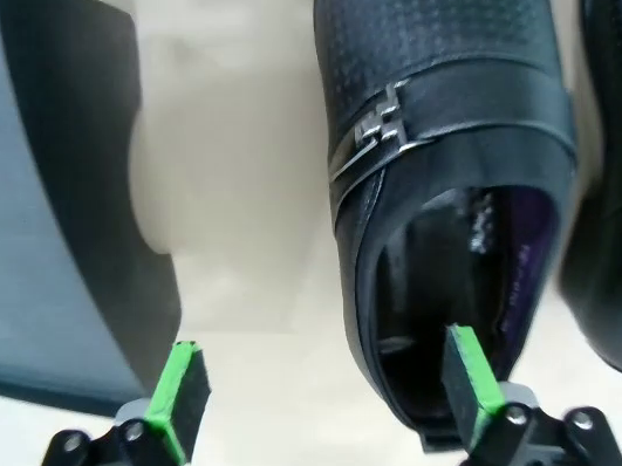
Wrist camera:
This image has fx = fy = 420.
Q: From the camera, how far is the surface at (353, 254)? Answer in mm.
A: 135 mm
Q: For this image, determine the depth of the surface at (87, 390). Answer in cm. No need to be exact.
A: 18 cm
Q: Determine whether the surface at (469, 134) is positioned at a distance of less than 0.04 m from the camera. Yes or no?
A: no
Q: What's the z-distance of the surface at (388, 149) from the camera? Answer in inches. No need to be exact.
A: 5 in
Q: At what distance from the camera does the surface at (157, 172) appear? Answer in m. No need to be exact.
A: 0.20 m
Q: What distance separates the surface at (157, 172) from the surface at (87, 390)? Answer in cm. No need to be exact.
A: 12 cm
